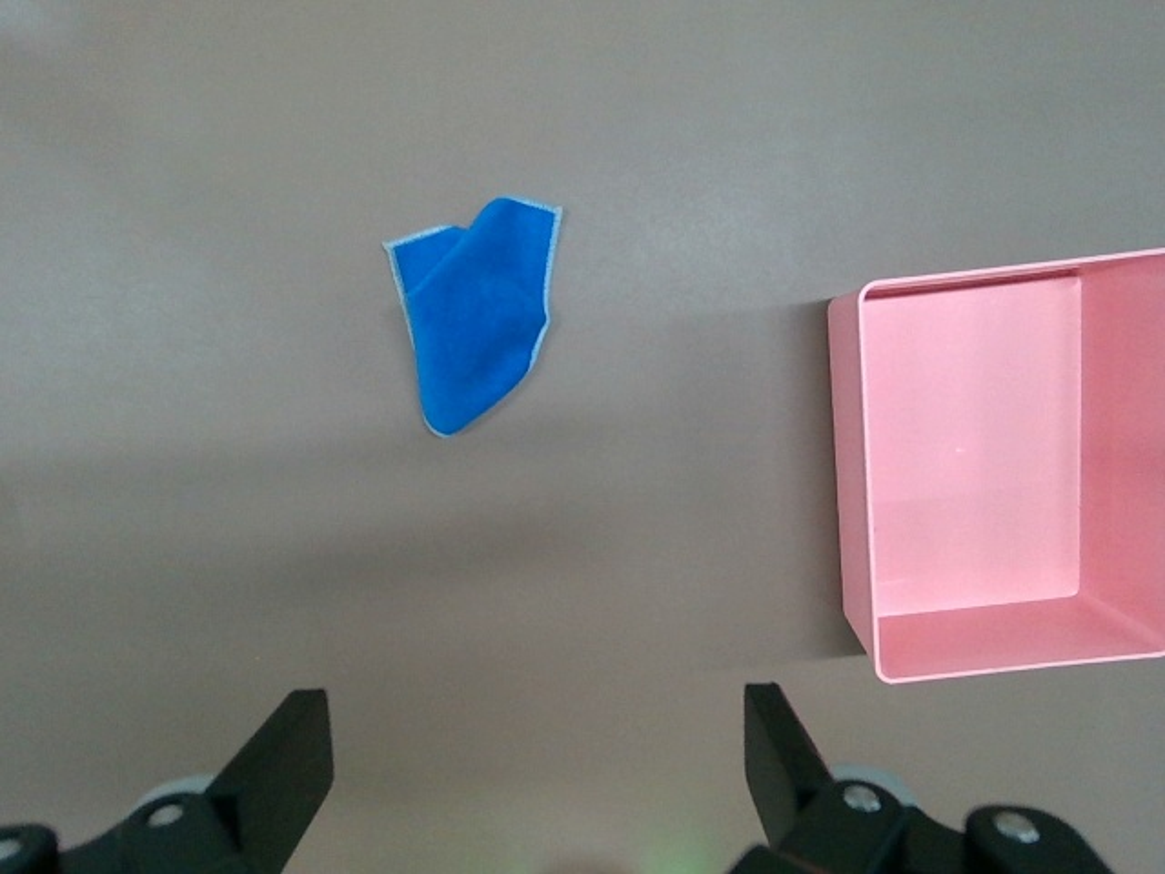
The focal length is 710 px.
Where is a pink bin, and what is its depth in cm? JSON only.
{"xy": [1002, 392], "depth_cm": 63.1}
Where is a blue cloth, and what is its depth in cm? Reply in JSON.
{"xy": [470, 283], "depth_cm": 61.5}
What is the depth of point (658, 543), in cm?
65.9
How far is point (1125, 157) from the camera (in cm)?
59.4
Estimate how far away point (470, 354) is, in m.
0.624
